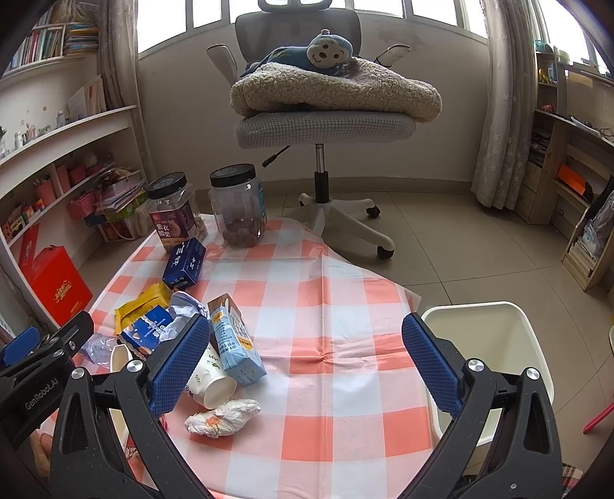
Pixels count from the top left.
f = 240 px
Please determine whether the carton at [234, 342] is closer to the camera than the spot at [305, 124].
Options: Yes | No
Yes
Distance, the carton at [234, 342] to the office chair at [326, 115]?
Options: 48.0 cm | 75.1 cm | 30.7 cm | 117.3 cm
48.0 cm
what depth is the office chair at [326, 115] at
Options: 46.8 cm | 23.5 cm
46.8 cm
So which is further, the spot at [283, 271] or the spot at [366, 183]?
Options: the spot at [366, 183] | the spot at [283, 271]
the spot at [366, 183]
please estimate depth for the spot at [246, 123]
Options: 47.4 cm | 10.8 cm | 22.7 cm
47.4 cm
How far off is the white bin at [495, 346] from whoever took this picture?
Options: 15.2 cm | 7.2 cm | 69.0 cm | 32.4 cm
32.4 cm
the spot at [266, 155] vs the spot at [291, 333], which is further away
Options: the spot at [291, 333] | the spot at [266, 155]
the spot at [266, 155]
